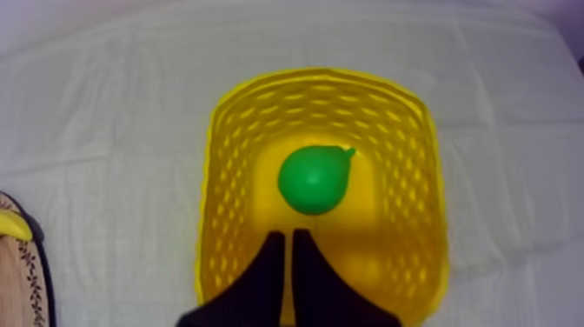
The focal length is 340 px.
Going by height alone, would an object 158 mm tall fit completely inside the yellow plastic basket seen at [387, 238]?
no
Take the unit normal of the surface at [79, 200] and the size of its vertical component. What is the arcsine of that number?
90°
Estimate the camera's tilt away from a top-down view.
21°
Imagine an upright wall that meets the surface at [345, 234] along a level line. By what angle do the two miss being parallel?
89°
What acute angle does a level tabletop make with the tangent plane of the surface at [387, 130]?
77°
